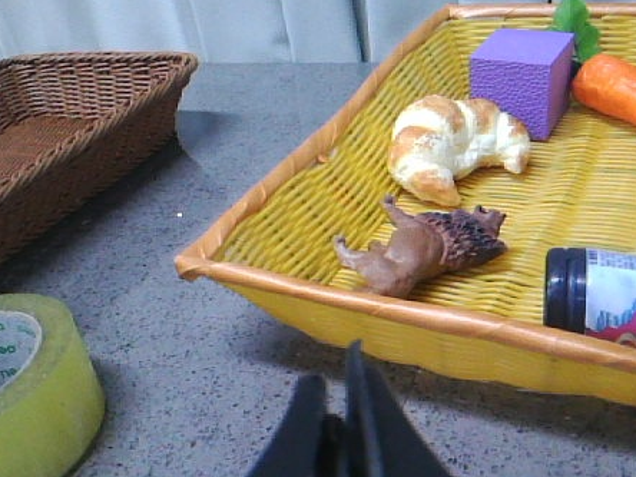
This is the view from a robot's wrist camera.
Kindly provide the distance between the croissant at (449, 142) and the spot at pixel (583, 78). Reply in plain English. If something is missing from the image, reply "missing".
About 133 millimetres.
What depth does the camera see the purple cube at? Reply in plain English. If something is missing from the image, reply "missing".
It's roughly 493 millimetres from the lens.
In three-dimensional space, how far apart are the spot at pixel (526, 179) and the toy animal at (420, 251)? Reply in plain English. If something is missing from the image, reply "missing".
Close to 147 millimetres.
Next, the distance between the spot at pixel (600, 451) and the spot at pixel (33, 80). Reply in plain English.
Around 619 millimetres, point to point.
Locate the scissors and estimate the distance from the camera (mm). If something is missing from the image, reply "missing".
missing
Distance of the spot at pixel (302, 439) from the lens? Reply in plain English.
Its depth is about 90 millimetres.
